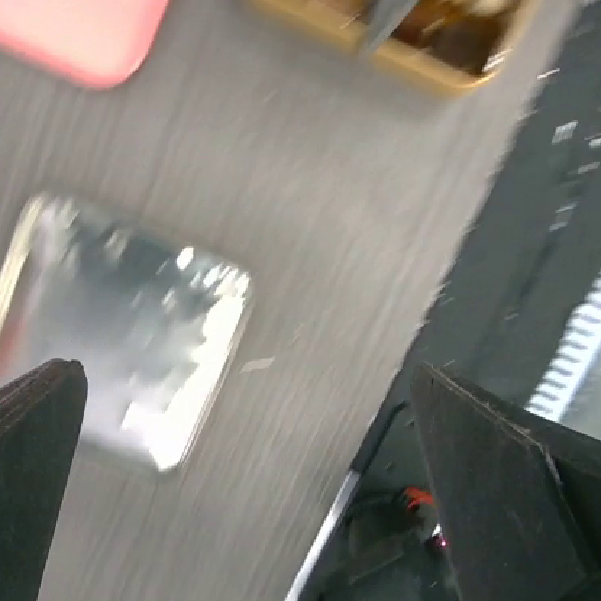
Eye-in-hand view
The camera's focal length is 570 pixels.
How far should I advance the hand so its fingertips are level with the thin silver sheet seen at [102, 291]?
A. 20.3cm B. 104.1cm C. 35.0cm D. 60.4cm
A.
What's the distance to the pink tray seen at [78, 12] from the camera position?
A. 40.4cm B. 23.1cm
A.
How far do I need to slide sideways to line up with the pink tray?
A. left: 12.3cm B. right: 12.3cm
A.
